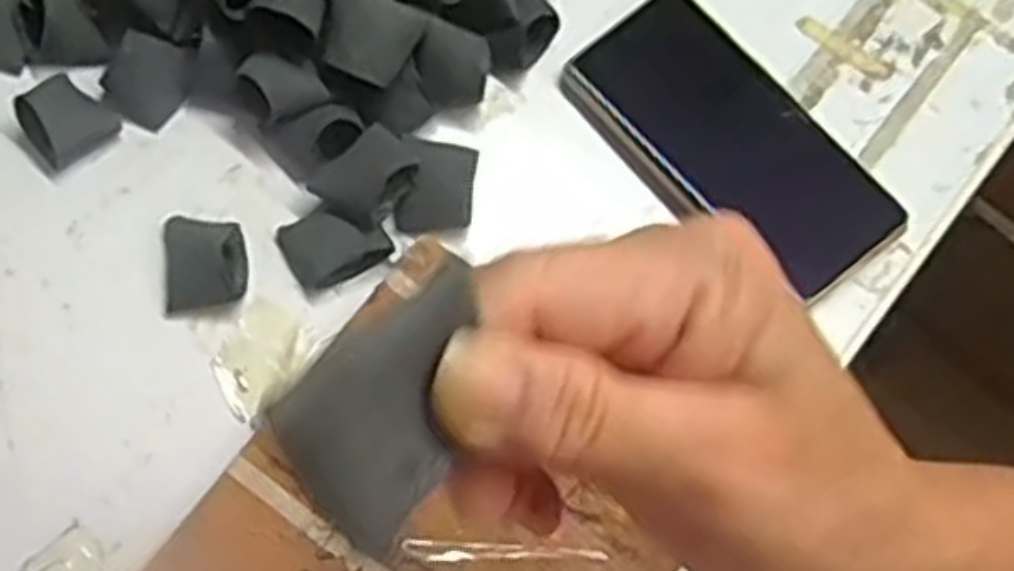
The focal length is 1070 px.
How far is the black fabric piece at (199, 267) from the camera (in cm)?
48.8
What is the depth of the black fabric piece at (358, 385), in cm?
17.8
